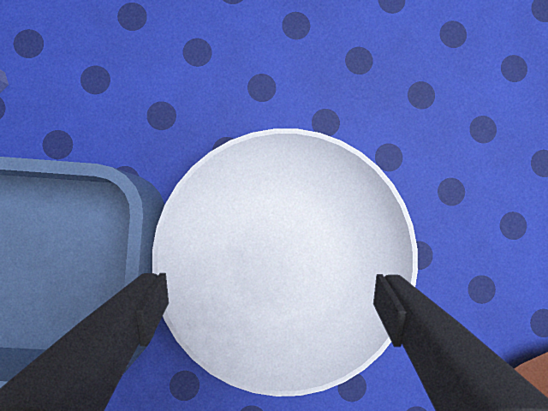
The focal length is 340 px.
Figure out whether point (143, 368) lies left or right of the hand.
With respect to the fingers, point (143, 368) is located on the left.
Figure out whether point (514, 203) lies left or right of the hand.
With respect to the fingers, point (514, 203) is located on the right.
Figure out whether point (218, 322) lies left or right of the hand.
With respect to the fingers, point (218, 322) is located on the left.
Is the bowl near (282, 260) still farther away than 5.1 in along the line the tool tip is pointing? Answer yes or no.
No.
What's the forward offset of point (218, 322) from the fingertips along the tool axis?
In the pointing direction, the distance still to close between the jaws and point (218, 322) is 7.6 cm.
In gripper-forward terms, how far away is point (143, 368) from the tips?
Measured along the approach axis, the fingertips are short of point (143, 368) by 7.5 cm.
